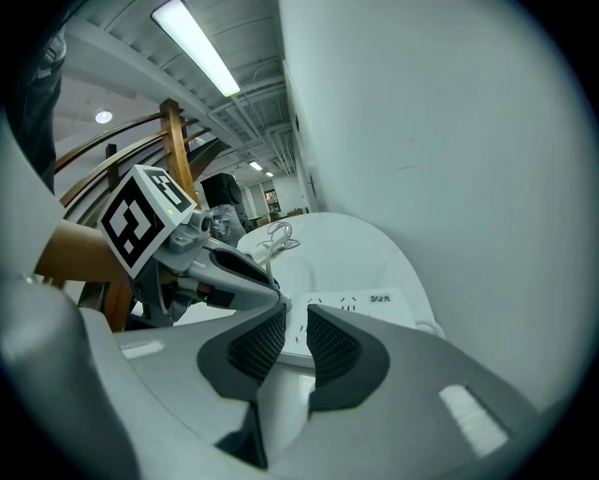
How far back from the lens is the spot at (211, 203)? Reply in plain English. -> The camera is 7.8 feet from the spot at (211, 203).
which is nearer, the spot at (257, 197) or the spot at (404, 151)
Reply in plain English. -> The closer one is the spot at (404, 151).
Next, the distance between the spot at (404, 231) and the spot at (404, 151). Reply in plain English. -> My estimate is 0.6 feet.
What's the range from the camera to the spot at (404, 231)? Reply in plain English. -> Looks like 0.9 feet.
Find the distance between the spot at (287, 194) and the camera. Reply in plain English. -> That's 12.2 feet.
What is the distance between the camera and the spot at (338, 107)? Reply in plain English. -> I'd say 1.3 feet.
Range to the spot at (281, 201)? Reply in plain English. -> Approximately 12.4 feet.
